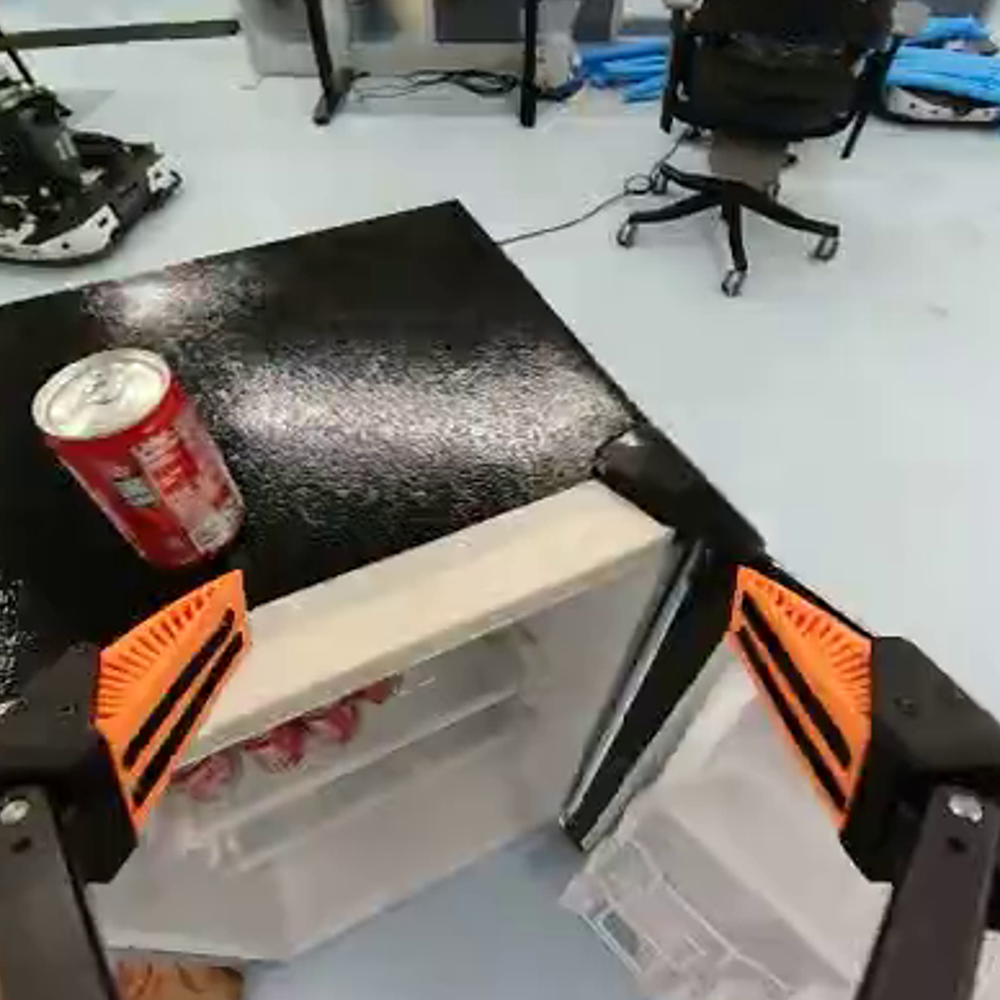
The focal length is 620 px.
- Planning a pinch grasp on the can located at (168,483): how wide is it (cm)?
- approximately 5.9 cm
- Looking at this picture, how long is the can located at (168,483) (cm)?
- approximately 11.1 cm
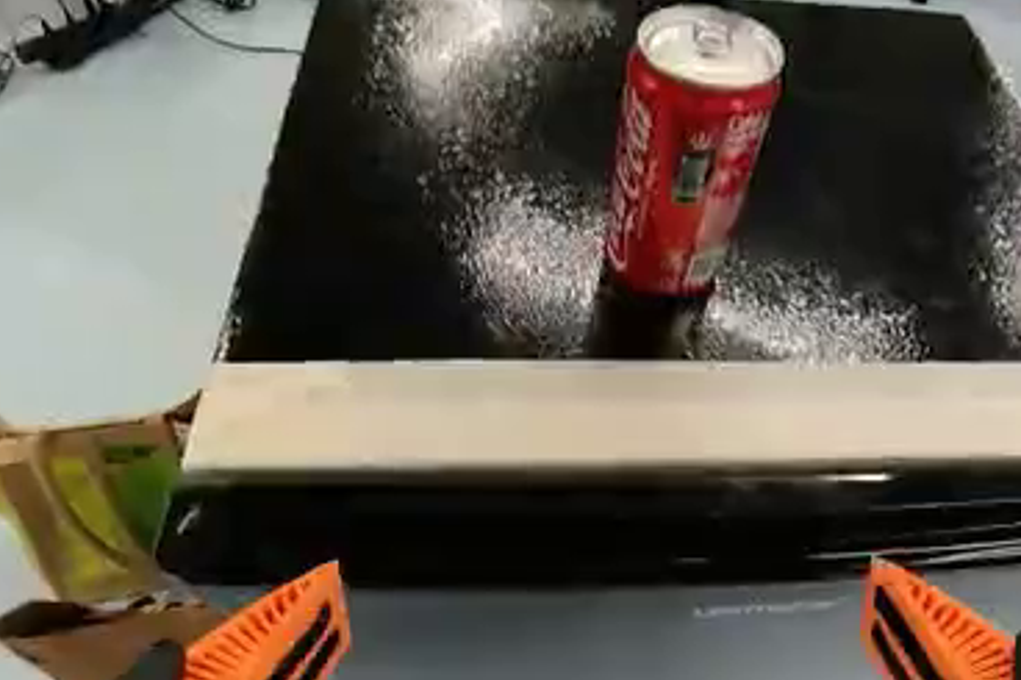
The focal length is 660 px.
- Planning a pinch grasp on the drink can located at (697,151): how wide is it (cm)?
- approximately 5.7 cm
